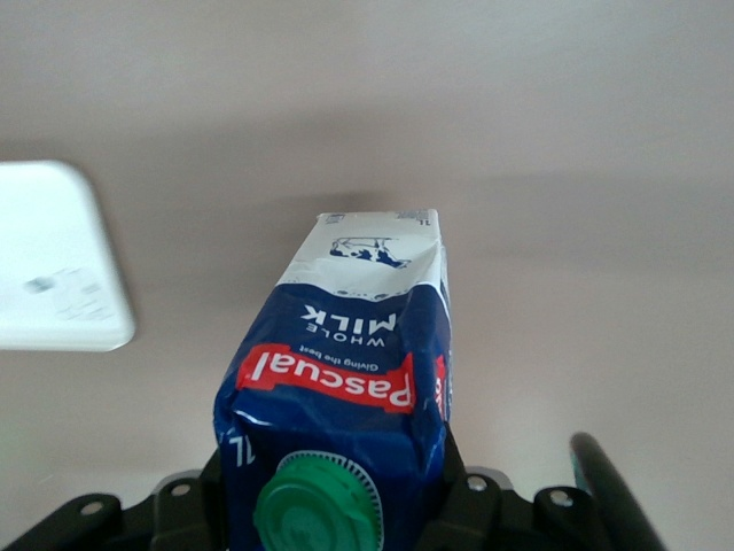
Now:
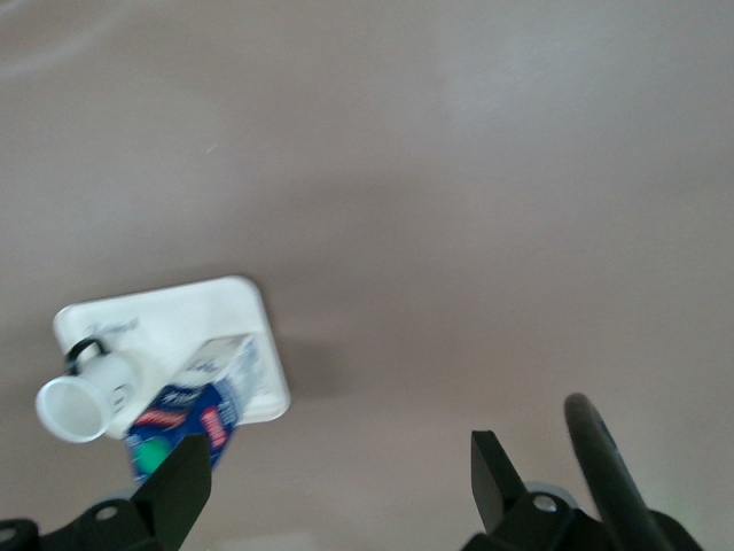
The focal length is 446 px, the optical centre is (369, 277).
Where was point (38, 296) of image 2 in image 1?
out of view
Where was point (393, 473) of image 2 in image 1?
hidden
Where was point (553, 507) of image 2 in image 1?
on the gripper
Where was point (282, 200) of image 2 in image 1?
[120, 63]
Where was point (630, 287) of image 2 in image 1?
[562, 255]
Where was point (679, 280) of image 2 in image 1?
[624, 256]
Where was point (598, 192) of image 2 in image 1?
[543, 119]
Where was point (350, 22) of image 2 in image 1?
out of view
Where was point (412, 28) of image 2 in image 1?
out of view
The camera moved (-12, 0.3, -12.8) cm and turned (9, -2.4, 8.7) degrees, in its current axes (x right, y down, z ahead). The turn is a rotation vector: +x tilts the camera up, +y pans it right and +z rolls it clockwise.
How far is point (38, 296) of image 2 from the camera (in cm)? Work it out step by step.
Match in image 1: out of view, so can't triangulate
Depth ≈ 63.6 cm
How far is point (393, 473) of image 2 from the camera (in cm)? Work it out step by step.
Match in image 1: hidden, so can't triangulate
Depth ≈ 67.0 cm
